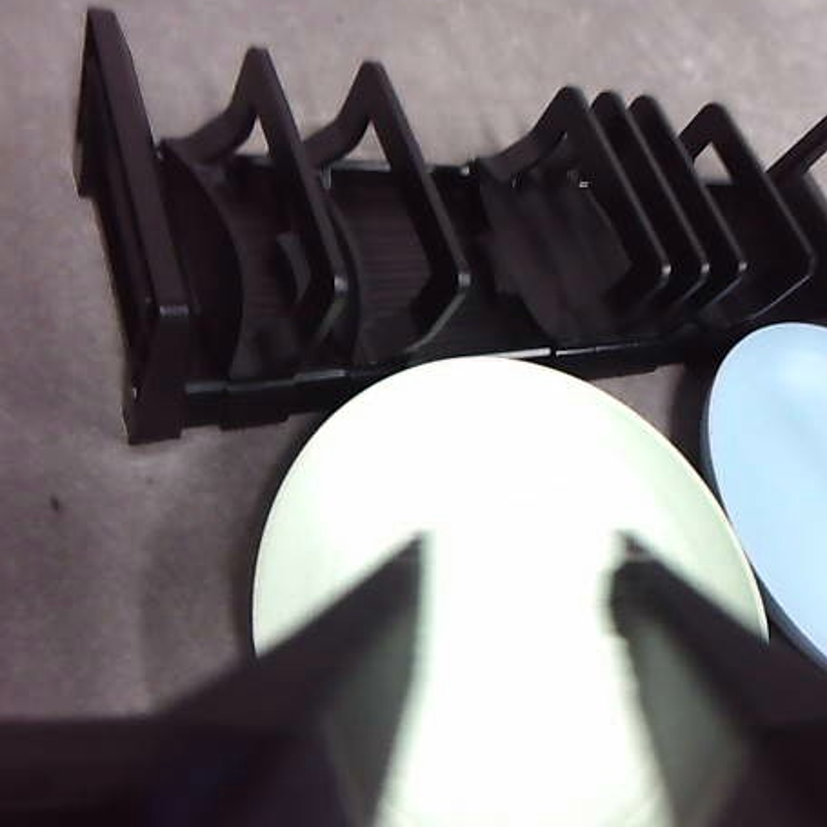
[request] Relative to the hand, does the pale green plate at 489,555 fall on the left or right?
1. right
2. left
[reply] 2
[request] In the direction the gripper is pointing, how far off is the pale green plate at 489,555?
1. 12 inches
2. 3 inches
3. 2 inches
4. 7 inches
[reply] 4
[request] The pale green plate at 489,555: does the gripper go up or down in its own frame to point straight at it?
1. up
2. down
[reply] 2
